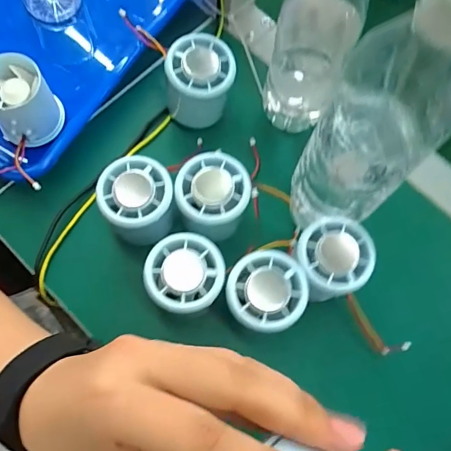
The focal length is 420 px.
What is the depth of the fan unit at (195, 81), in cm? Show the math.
Opposite edges: (200, 32), (200, 129)
Actual span: about 8.4 cm
Span in the image = 129 - 32 = 97 px
Distance = focal length * actual span / span in the image = 420 * 8.4 / 97 = 36.4 cm
